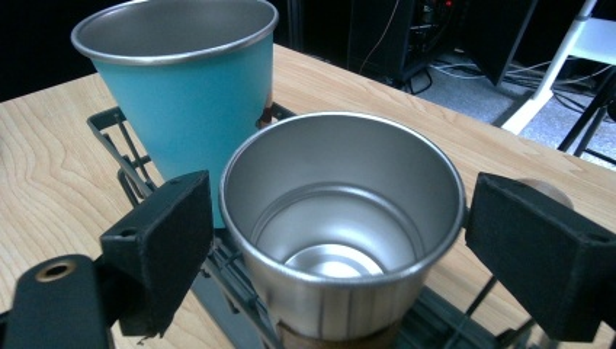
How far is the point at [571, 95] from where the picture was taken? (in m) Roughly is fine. about 1.6 m
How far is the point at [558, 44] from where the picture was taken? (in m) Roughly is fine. about 1.5 m
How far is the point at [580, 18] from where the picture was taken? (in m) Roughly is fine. about 1.2 m
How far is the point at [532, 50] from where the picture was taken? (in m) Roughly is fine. about 1.6 m
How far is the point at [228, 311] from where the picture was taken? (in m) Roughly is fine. about 0.2 m
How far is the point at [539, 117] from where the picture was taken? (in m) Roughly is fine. about 1.4 m
